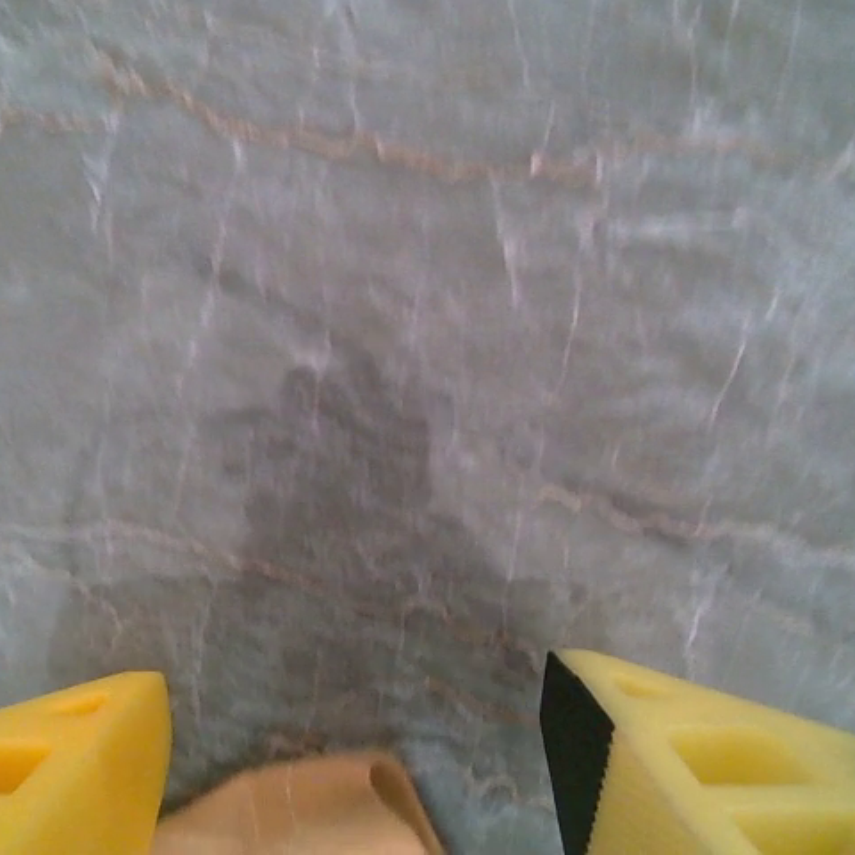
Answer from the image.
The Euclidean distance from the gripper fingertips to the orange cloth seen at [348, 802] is 16 mm.
